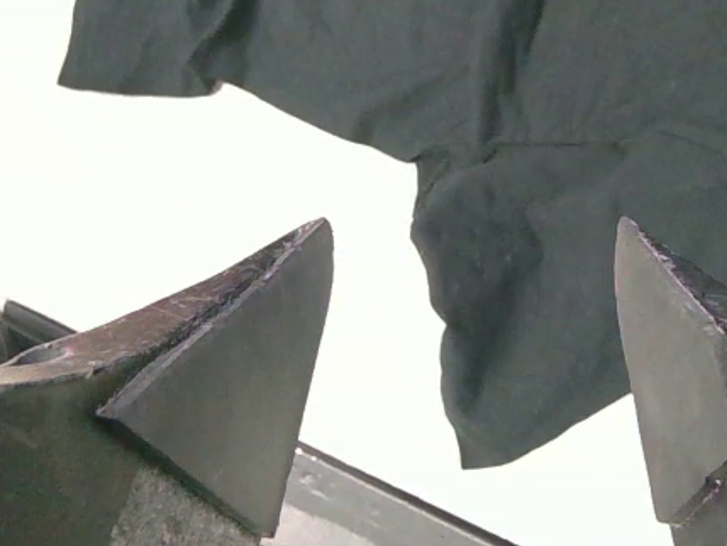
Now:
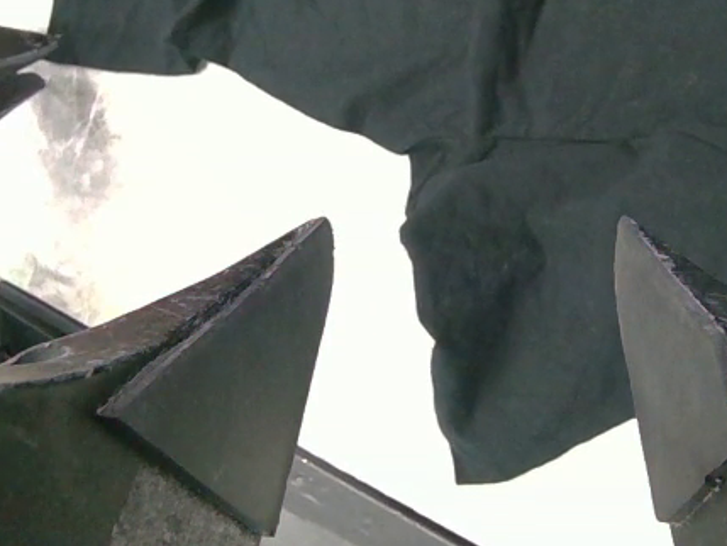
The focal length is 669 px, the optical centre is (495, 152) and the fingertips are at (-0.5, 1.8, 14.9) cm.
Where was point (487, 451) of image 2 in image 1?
[491, 433]
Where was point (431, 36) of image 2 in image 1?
[436, 55]
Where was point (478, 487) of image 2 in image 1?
[483, 470]
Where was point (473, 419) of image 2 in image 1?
[478, 402]
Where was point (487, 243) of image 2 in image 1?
[491, 236]
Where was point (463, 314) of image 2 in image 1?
[470, 301]
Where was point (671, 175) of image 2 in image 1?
[656, 170]
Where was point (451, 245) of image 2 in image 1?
[459, 238]
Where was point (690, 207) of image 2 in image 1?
[672, 197]
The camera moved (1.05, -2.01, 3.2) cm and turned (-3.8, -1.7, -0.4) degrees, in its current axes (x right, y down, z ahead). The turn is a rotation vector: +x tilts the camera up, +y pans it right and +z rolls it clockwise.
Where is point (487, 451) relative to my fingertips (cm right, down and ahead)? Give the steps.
Same point in image 1: (491, 433)
Lens distortion: small
With the camera's turn undone = (491, 433) rotated by (3.8, 1.7, 0.4) degrees = (509, 382)
Disparity in y = 382 − 451 = -69 px
Pixels from centre = 382 − 152 = 230 px
Depth = (focal length × move down − pixels from centre × move ahead) ÷ disparity = (669 × (-2.01) − 230 × 3.2) ÷ (-69) = (-1344.69 − 736) ÷ (-69) = -2080.69 ÷ (-69) = 30.2 cm
Right of the camera ≈ -0.4 cm
Down from the camera ≈ 13.6 cm
Offset = (right, down, depth) − fingertips = (-0.4, 13.6, 30.2) − (-0.5, 1.8, 14.9) = (0.1, 11.8, 15.3) cm
Would the fingertips close on that exact spot? no
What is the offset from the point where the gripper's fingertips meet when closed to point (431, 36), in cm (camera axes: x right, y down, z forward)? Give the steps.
Same point in image 1: (436, 55)
Lens distortion: small
With the camera's turn undone = (436, 55) rotated by (3.8, 1.7, 0.4) degrees = (456, 9)
Disparity in y = 9 − 36 = -27 px
Pixels from centre = 9 − 152 = -143 px
Depth = (focal length × move down − pixels from centre × move ahead) ÷ disparity = (669 × (-2.01) − (-143) × 3.2) ÷ (-27) = (-1344.69 − (-457.6)) ÷ (-27) = -887.09 ÷ (-27) = 32.9 cm
Right of the camera = (x − centre x) × depth ÷ focal length = (431 − 495) × 32.9 ÷ 669 = -3.1 cm
Down from the camera = (y − centre y) × depth ÷ focal length = (36 − 152) × 32.9 ÷ 669 = -5.7 cm
Offset = (right, down, depth) − fingertips = (-3.1, -5.7, 32.9) − (-0.5, 1.8, 14.9) = (-2.6, -7.5, 18.0) cm
Would the fingertips close on that exact spot? no
